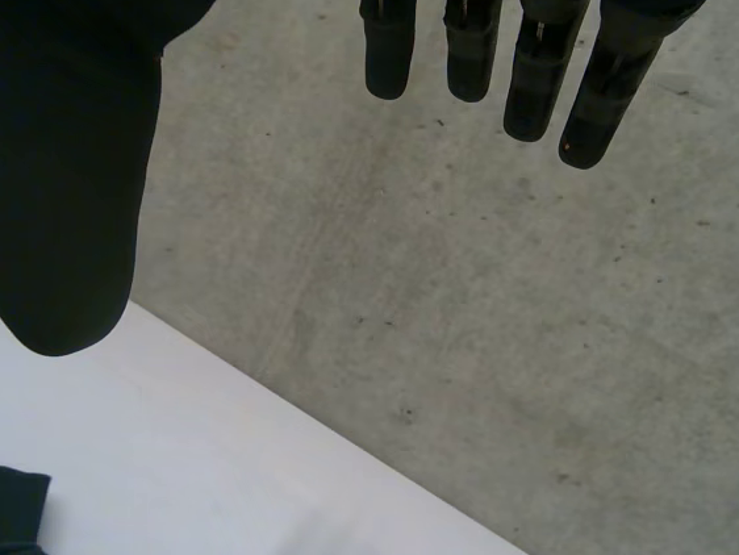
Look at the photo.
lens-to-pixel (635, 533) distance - 60.5 cm
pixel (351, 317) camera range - 69.2 cm
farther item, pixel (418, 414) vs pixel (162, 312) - pixel (162, 312)
